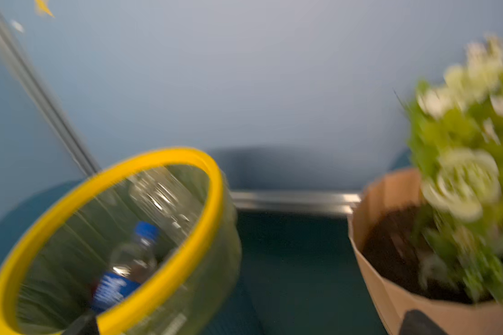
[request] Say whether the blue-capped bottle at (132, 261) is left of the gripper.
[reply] Yes
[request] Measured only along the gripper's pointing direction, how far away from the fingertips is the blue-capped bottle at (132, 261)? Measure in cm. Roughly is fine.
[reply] 29 centimetres
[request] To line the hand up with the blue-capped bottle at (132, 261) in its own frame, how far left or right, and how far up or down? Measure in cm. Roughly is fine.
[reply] 16 centimetres left / 25 centimetres down
